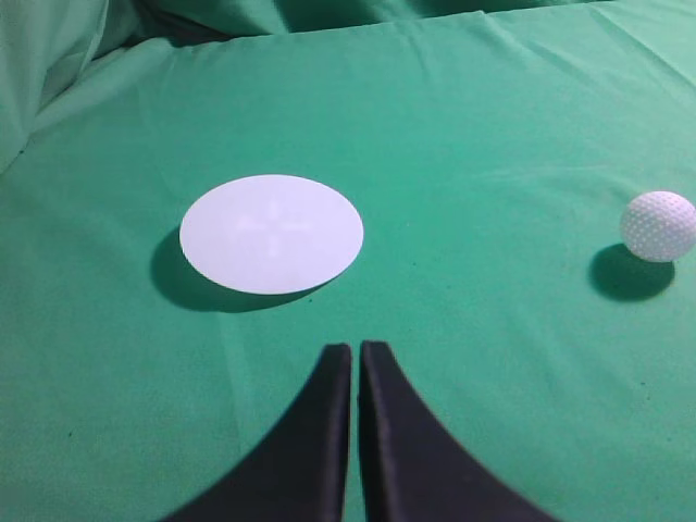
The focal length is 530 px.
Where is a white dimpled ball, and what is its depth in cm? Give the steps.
Pixel: (658, 222)
Endpoints: (657, 191), (657, 261)
Size in the image = 261 - 191 = 70 px
Physical size ≈ 3.8 cm
Distance from the camera = focal length × physical size / size in the image = 530 × 3.8 / 70 = 28.8 cm
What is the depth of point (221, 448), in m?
0.245
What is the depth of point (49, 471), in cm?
24.2
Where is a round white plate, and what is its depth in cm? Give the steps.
Pixel: (269, 234)
Endpoints: (179, 234), (362, 234)
Size in the image = 362 - 179 = 183 px
Physical size ≈ 11.8 cm
Distance from the camera = focal length × physical size / size in the image = 530 × 11.8 / 183 = 34.2 cm
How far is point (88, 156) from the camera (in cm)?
45.9
